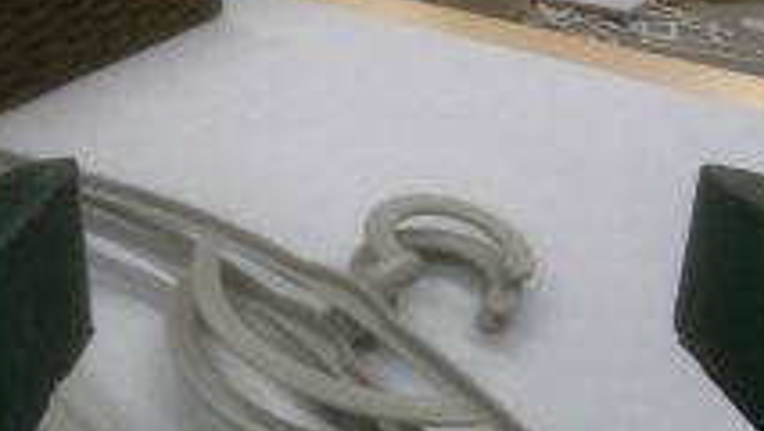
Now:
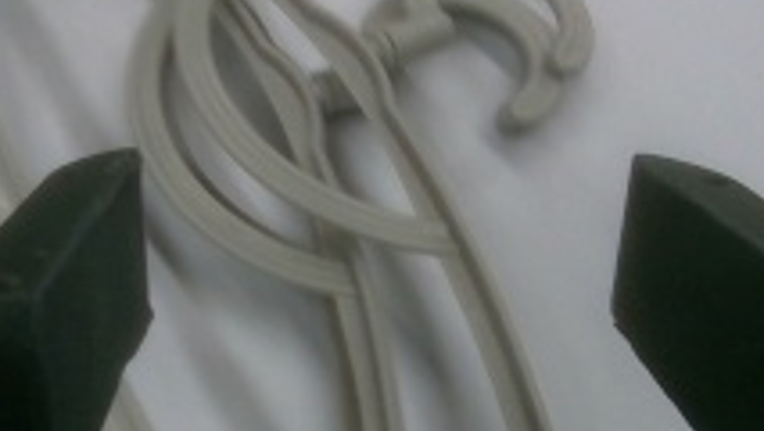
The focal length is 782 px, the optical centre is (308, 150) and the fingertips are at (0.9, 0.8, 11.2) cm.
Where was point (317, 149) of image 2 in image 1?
[353, 362]
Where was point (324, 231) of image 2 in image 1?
[384, 428]
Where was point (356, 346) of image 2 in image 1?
out of view
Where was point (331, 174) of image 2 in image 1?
[369, 381]
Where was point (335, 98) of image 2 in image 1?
[349, 325]
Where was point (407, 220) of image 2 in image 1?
[438, 401]
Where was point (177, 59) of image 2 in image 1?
[205, 318]
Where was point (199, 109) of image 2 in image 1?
[237, 356]
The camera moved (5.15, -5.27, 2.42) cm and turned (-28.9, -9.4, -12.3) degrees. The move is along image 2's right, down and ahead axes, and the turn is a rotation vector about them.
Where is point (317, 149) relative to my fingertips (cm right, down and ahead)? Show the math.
In image 1: (353, 362)
Lens distortion: small
Corrected for the turn = (353, 362) rotated by (28.9, 9.4, 12.3) degrees = (481, -19)
Disparity in y = -19 - 149 = -168 px
Pixels from centre = -19 - 150 = -169 px
Depth = (focal length · move down - pixels from centre · move ahead) / disparity = (782 · (-5.27) - (-169) · 2.42) / (-168) = (-4121.14 - (-408.98)) / (-168) = -3712.16 / (-168) = 22.1 cm
Right of the camera = (x - centre x) · depth / focal length = (317 - 308) · 22.1 / 782 = 0.3 cm
Down from the camera = (y - centre y) · depth / focal length = (149 - 150) · 22.1 / 782 = 0.0 cm
Offset = (right, down, depth) - fingertips = (0.3, 0.0, 22.1) - (0.9, 0.8, 11.2) = (-0.6, -0.8, 10.9) cm
Would closing now pinch that exact spot? no
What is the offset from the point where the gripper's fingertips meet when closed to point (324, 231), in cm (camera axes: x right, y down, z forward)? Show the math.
In image 1: (384, 428)
Lens distortion: small
Corrected for the turn = (384, 428) rotated by (28.9, 9.4, 12.3) degrees = (493, 49)
Disparity in y = 49 - 231 = -182 px
Pixels from centre = 49 - 150 = -101 px
Depth = (focal length · move down - pixels from centre · move ahead) / disparity = (782 · (-5.27) - (-101) · 2.42) / (-182) = (-4121.14 - (-244.42)) / (-182) = -3876.72 / (-182) = 21.3 cm
Right of the camera = (x - centre x) · depth / focal length = (324 - 308) · 21.3 / 782 = 0.4 cm
Down from the camera = (y - centre y) · depth / focal length = (231 - 150) · 21.3 / 782 = 2.2 cm
Offset = (right, down, depth) - fingertips = (0.4, 2.2, 21.3) - (0.9, 0.8, 11.2) = (-0.5, 1.4, 10.1) cm
Would closing now pinch that exact spot? no
